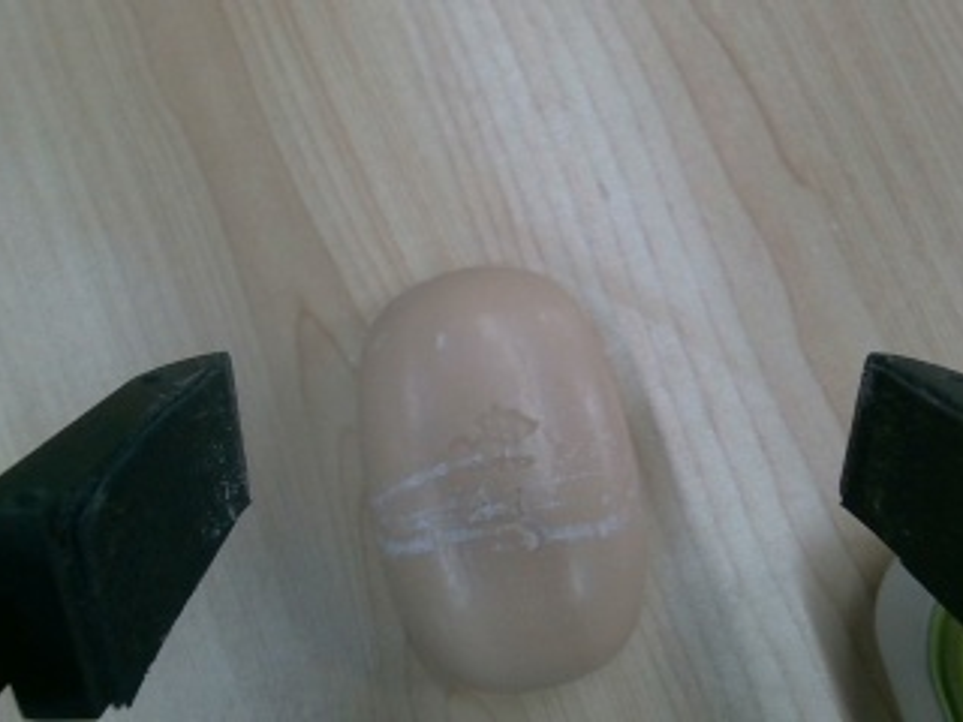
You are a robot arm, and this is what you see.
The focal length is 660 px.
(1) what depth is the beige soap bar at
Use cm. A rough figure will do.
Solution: ~13 centimeters.
